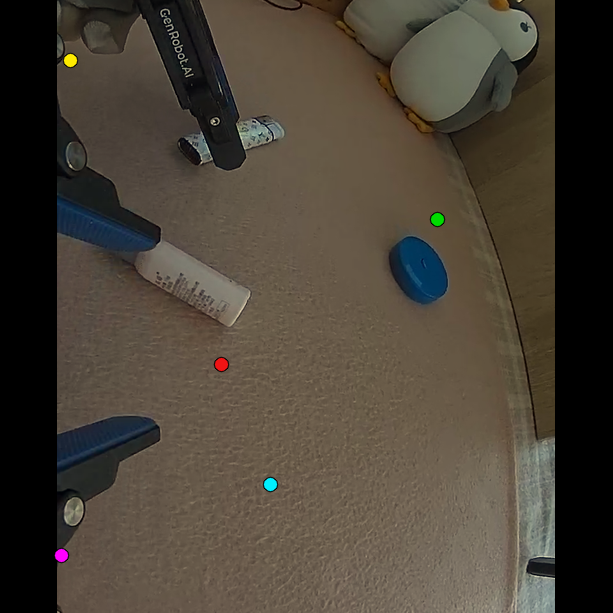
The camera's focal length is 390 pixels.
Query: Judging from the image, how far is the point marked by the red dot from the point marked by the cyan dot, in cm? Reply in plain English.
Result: 6.1 cm
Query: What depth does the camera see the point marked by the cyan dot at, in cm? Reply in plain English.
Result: 16.7 cm.
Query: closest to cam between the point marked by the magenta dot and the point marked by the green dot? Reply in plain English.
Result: It's the point marked by the magenta dot.
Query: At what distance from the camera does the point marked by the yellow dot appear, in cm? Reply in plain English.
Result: 21.7 cm or so.
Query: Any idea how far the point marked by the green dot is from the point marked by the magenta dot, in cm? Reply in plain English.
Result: My estimate is 36.6 cm.
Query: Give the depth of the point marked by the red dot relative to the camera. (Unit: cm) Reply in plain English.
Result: I'd estimate 18.1 cm.
